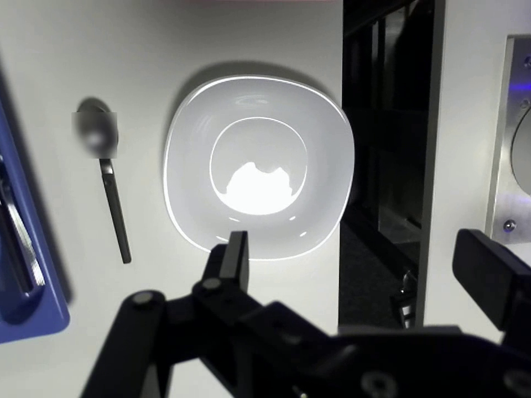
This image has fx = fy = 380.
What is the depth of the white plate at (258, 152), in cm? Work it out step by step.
Actual size ≈ 21.4 cm
Edge pixels: (165, 150), (350, 184)
Size in the image = √((350 − 165)² + (184 − 150)²) = 188 px
Depth = focal length × actual size ÷ size in the image = 380 × 21.4 ÷ 188 = 43.3 cm
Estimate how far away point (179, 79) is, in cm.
42.4
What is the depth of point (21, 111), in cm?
41.2
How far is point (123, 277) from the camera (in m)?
0.473
